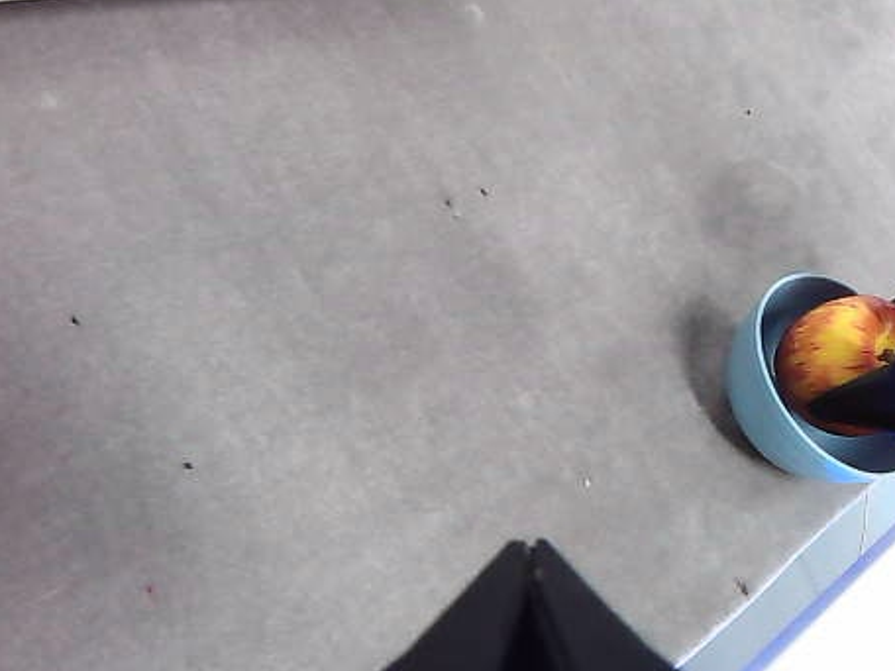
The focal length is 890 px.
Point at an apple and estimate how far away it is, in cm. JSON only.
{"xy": [846, 338], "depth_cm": 46.5}
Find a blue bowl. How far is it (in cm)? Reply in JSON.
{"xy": [793, 446], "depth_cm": 46.0}
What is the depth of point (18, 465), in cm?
32.1
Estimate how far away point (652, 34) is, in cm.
60.9
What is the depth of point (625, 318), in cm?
49.4
